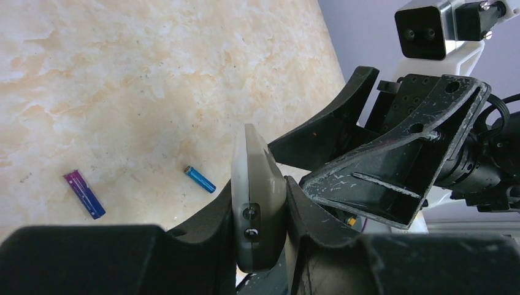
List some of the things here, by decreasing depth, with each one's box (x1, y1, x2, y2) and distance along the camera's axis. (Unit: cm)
- blue battery: [184, 166, 216, 193]; 29.3 cm
- purple battery: [63, 170, 105, 219]; 21.2 cm

